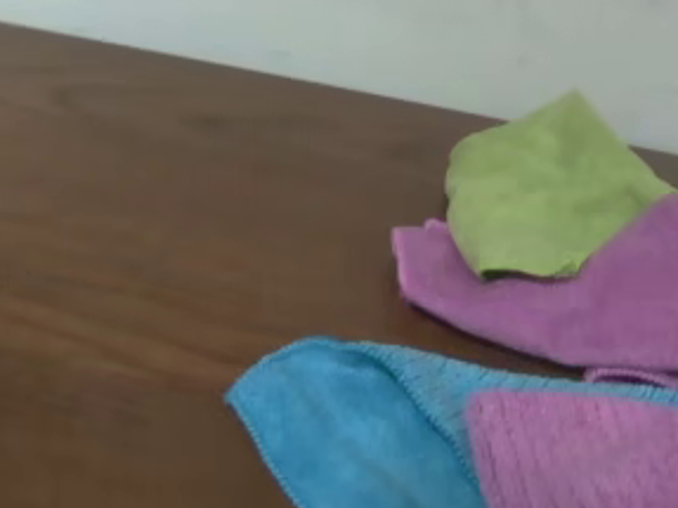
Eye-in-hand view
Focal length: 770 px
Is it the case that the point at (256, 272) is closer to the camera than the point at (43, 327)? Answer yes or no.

no

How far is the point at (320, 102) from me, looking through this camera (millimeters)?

It's about 583 millimetres away.

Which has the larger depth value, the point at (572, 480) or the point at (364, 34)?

Farther: the point at (364, 34)

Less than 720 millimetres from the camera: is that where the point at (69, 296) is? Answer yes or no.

yes

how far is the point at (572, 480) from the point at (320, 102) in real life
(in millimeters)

Close to 383 millimetres.

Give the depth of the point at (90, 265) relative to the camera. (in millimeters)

It's roughly 383 millimetres from the lens.

